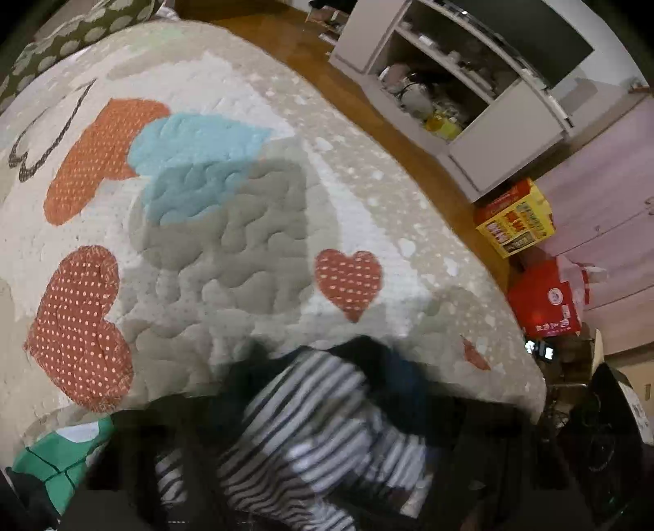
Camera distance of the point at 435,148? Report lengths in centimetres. 105.0 centimetres.
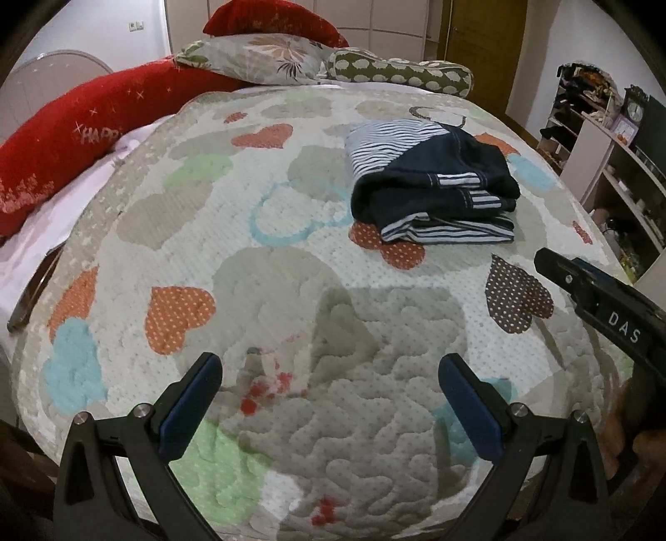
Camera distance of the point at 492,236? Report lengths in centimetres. 19.3 centimetres.
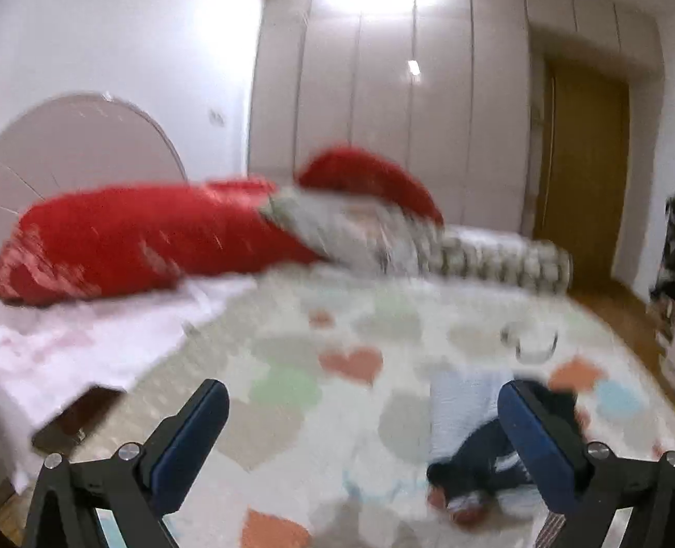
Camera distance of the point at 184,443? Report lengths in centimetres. 7.5 centimetres.
